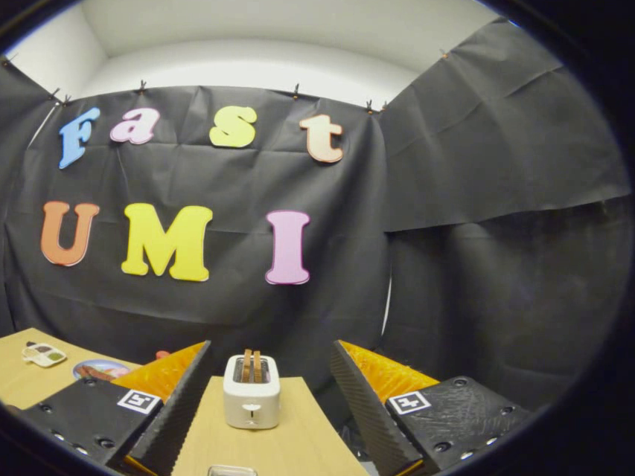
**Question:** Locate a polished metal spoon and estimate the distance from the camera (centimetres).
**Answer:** I'd need a view that shows the polished metal spoon, and this one doesn't.

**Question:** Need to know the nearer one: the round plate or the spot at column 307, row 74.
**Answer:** The round plate.

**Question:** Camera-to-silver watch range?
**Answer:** This photo doesn't show any silver watch.

